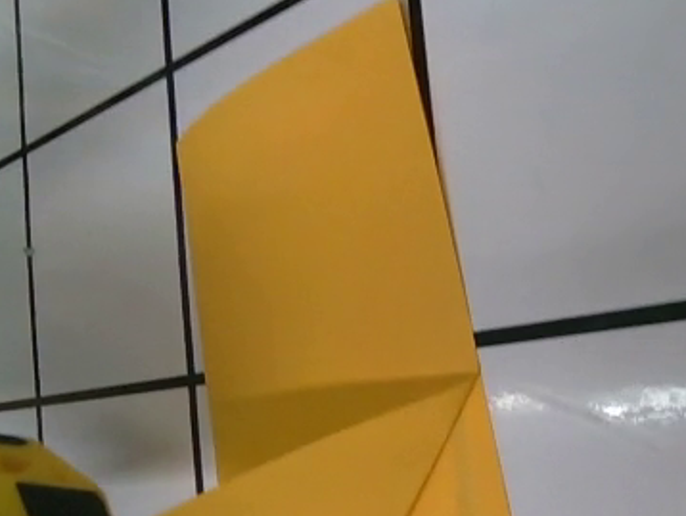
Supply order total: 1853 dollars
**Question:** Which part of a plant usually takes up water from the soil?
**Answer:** The roots usually take up water from the soil.

**Question:** Which is farther out, pixel (186, 346) or the paper seen at (319, 244)? Reply in plain English.
**Answer:** For pixel (186, 346) versus the paper seen at (319, 244), the deeper object is pixel (186, 346).

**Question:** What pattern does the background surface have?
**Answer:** It has a grid of dark lines between pale tiles.

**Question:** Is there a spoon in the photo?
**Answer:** No, there is no spoon in view.

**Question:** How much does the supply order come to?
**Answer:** 1853 dollars

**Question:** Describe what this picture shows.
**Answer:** A creased piece of yellow-orange paper lies on a white tiled surface with dark lines, and part of a yellow and black object shows at the lower left.

**Question:** Find the depth of pixel (296, 421). Reply in plain English.
**Answer:** The camera is separated from pixel (296, 421) by 20.7 centimetres.

**Question:** Checking: how far is pixel (73, 139) from my camera right now? Reply in plain English.
**Answer:** The distance from the camera to pixel (73, 139) comes out to 29.9 centimetres.

**Question:** Is pixel (20, 236) in front of pixel (163, 348), as seen from the camera?
**Answer:** No

